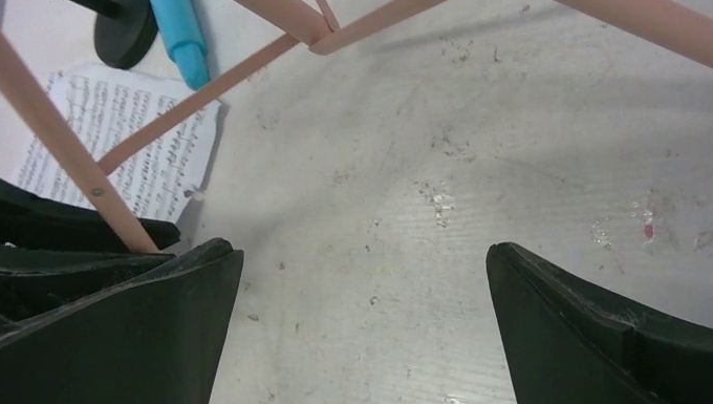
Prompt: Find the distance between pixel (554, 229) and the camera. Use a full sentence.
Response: From the look of it, pixel (554, 229) is 21.8 cm from the camera.

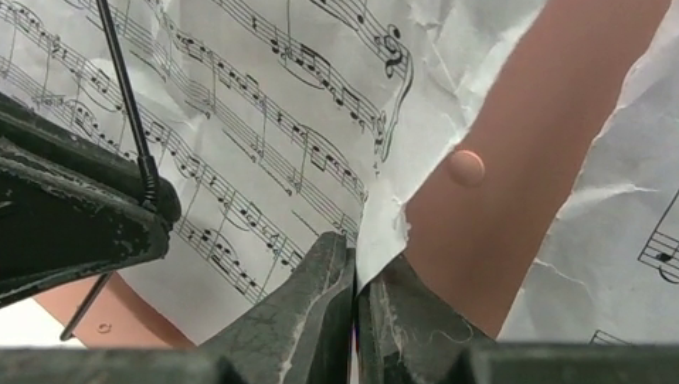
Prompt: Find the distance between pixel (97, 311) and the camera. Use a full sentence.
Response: From the look of it, pixel (97, 311) is 21.6 cm from the camera.

